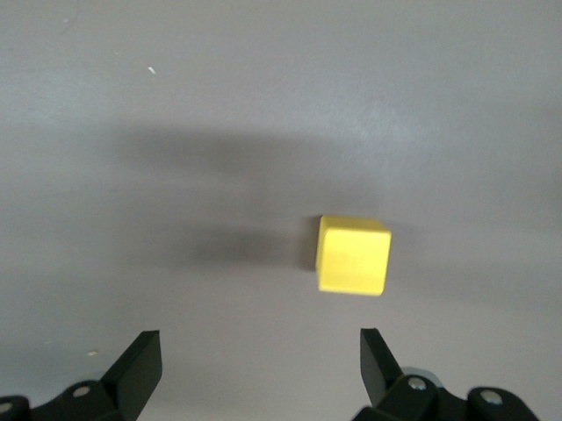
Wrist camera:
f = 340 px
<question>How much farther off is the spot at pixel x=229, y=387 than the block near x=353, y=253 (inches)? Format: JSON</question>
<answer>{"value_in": 3.3}</answer>
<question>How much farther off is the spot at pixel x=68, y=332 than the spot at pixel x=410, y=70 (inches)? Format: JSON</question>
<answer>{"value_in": 2.4}</answer>
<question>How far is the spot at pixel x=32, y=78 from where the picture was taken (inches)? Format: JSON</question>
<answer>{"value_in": 11.0}</answer>
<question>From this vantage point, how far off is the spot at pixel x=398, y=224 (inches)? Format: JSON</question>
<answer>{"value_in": 11.4}</answer>
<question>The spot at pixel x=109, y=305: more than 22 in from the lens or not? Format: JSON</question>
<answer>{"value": false}</answer>
